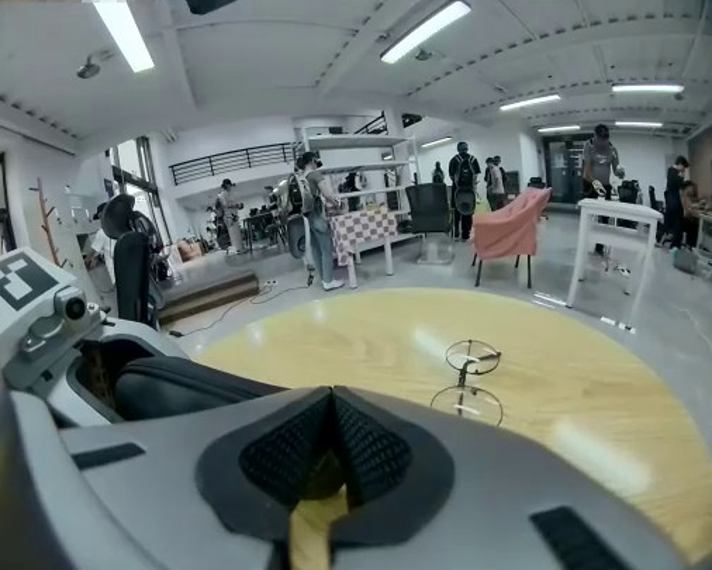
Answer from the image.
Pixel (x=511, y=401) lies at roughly fifteen centimetres from the camera.
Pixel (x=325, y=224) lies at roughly two hundred ten centimetres from the camera.
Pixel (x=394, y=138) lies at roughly three hundred ten centimetres from the camera.
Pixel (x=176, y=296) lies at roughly two hundred thirty-four centimetres from the camera.
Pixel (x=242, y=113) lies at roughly two hundred forty-one centimetres from the camera.
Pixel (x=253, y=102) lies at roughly two hundred thirty-nine centimetres from the camera.
